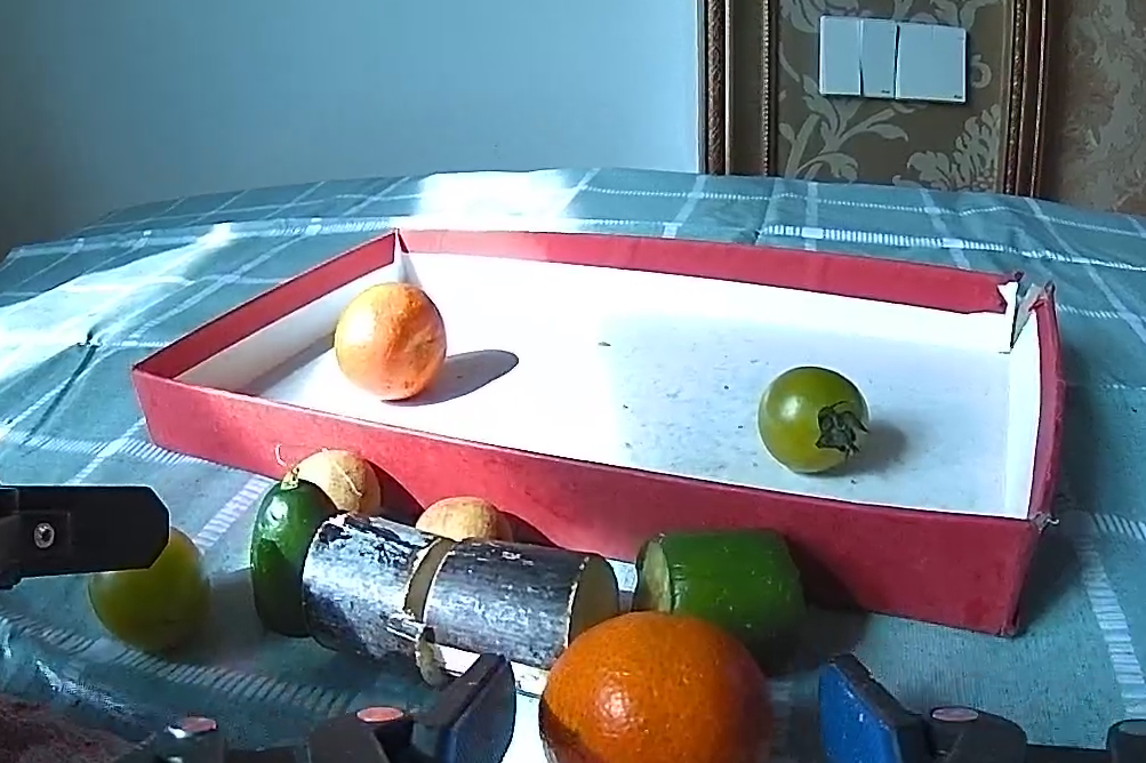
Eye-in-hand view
Question: Width of the green tomato at x=811, y=416 please. Measure in cm. Leave out the unit.
Answer: 3.4

Question: How far apart are the red tray at x=608, y=370 and the green tomato at x=811, y=416 in real space, point to point? Measure in cm. Leave out the unit.
Answer: 11.1

